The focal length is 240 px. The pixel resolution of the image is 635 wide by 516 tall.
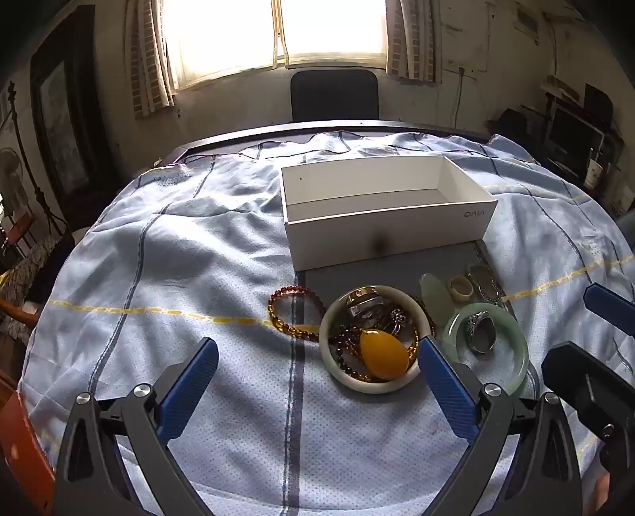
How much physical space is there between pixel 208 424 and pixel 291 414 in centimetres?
5.1

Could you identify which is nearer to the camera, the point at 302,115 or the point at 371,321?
the point at 371,321

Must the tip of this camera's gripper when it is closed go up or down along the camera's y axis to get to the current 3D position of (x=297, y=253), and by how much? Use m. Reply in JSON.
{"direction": "up", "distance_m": 0.047}

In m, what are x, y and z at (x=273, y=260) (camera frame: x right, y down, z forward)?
(-0.037, -0.008, 0.199)

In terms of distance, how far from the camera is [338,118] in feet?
3.353

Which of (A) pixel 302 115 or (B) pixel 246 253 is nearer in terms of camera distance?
(B) pixel 246 253

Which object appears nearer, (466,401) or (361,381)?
(466,401)

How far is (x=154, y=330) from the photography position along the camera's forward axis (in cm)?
15.2

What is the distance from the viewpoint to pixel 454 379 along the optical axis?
0.072m

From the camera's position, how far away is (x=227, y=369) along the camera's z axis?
0.441 ft

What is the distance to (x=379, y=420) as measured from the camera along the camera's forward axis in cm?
11.3

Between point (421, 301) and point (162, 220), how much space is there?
0.252m

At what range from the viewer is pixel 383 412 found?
0.378 ft

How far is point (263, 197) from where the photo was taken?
261mm

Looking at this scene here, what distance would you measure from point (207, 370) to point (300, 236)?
0.342 feet

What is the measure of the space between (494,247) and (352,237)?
0.148 m

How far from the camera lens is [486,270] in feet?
0.561

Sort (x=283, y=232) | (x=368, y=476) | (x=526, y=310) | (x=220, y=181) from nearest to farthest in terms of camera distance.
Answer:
(x=368, y=476)
(x=526, y=310)
(x=283, y=232)
(x=220, y=181)

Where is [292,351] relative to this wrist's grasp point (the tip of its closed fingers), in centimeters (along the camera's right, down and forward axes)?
(-1.6, 1.5, 1.3)

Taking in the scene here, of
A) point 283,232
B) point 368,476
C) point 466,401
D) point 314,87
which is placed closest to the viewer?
point 466,401

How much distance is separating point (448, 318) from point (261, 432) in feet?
0.455

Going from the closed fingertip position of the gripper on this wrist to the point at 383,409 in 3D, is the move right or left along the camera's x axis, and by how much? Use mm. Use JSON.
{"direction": "right", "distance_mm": 36}

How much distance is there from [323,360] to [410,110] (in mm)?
1380

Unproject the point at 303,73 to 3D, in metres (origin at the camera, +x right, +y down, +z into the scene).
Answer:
(-0.070, -0.931, 0.878)

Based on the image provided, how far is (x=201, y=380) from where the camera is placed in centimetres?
8.5

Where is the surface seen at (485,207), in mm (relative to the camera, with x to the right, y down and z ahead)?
(144, -54, 170)

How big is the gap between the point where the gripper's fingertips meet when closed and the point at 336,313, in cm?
2.2
